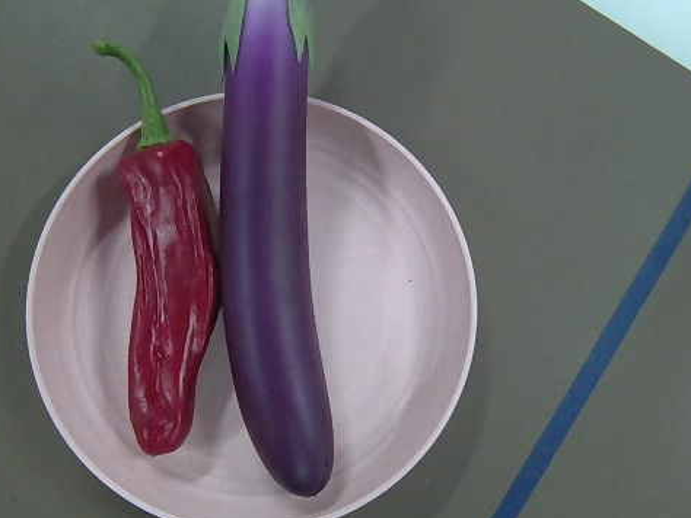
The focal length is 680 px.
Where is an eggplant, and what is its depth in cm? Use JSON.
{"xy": [276, 361], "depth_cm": 28.0}
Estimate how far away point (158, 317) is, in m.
0.290
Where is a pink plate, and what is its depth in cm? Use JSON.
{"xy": [388, 253], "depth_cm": 32.4}
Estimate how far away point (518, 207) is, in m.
0.336
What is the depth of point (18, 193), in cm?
33.0
